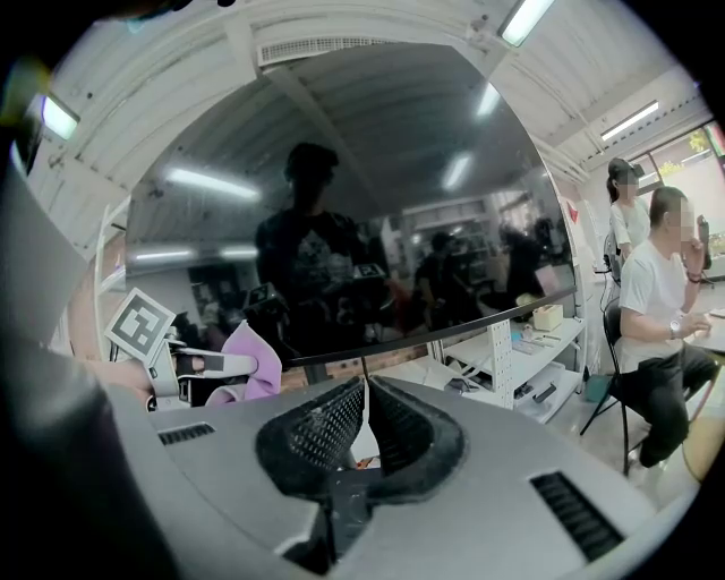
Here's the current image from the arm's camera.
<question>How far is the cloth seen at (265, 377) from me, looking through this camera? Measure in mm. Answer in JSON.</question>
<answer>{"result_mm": 204}</answer>
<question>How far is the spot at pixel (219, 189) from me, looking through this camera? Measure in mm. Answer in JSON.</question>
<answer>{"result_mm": 247}</answer>
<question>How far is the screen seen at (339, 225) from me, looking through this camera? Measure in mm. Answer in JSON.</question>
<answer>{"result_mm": 241}</answer>
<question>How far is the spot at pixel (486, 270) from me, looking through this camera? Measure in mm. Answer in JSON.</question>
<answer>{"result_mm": 223}</answer>
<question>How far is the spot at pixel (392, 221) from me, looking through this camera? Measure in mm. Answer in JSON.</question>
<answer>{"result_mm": 234}</answer>
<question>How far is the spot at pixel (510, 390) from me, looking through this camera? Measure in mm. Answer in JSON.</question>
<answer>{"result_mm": 556}</answer>
